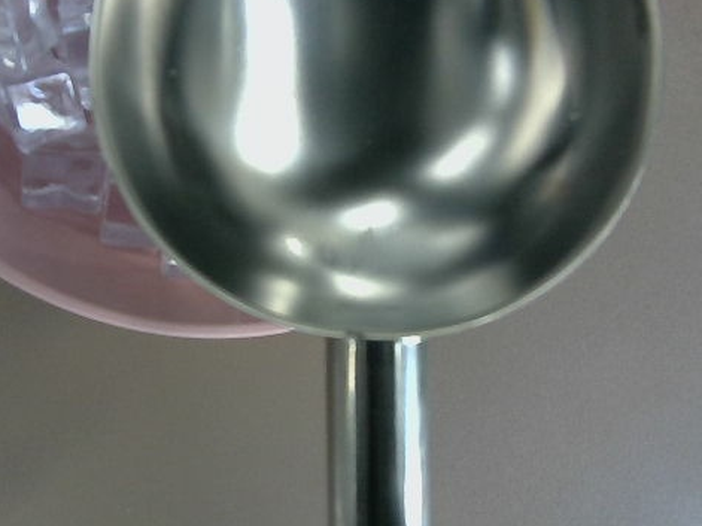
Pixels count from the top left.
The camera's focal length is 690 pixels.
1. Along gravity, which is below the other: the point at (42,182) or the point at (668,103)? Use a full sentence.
The one that's lower is the point at (668,103).
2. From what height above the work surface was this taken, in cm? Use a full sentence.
The lens's height over the work surface is 27.0 cm.
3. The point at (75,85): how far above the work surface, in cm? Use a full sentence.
Measured up from the work surface, the point at (75,85) is at 6.8 cm.
